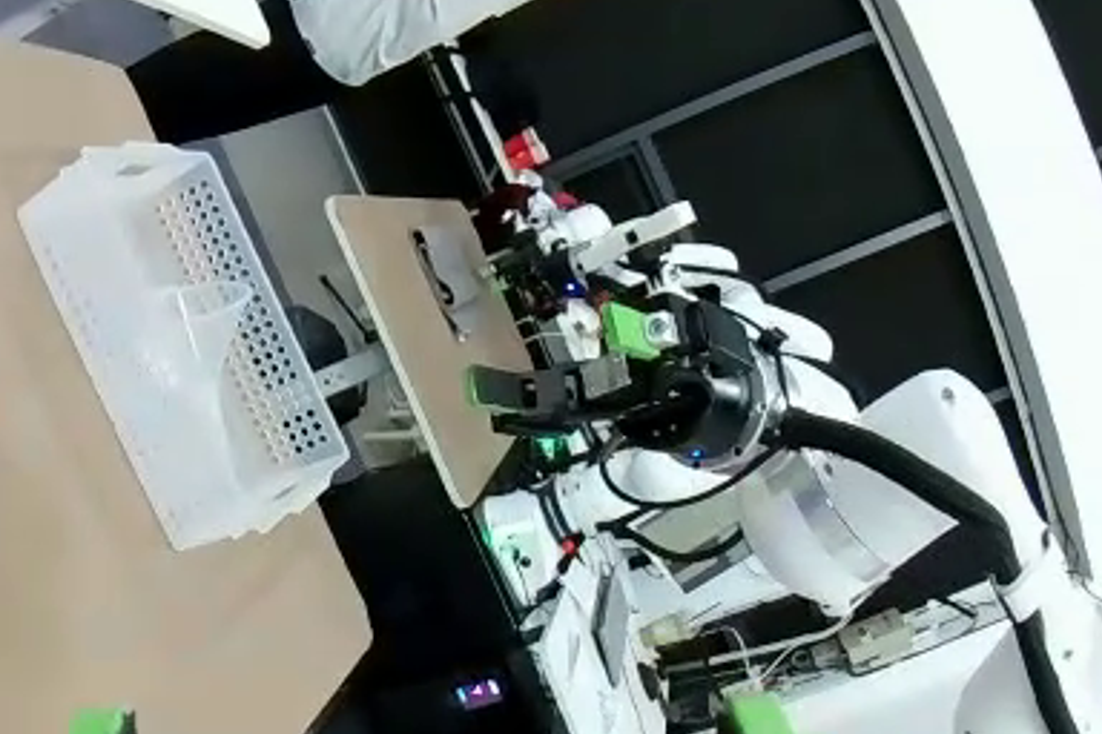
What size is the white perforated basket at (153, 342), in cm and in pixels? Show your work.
Actual span ≈ 29.0 cm
Opposite edges: (96, 149), (272, 526)
Span in pixels = √((272 - 96)² + (526 - 149)²) = 416 px
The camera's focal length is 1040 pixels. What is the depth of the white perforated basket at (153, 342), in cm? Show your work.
Depth = focal length · actual span / span in pixels = 1040 · 29.0 / 416 = 72.5 cm
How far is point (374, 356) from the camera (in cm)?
178.7
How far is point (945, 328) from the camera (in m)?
4.49
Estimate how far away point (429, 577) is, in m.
2.02
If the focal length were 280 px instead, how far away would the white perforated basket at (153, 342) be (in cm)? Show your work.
Depth = focal length · actual span / span in pixels = 280 · 29.0 / 416 = 19.5 cm
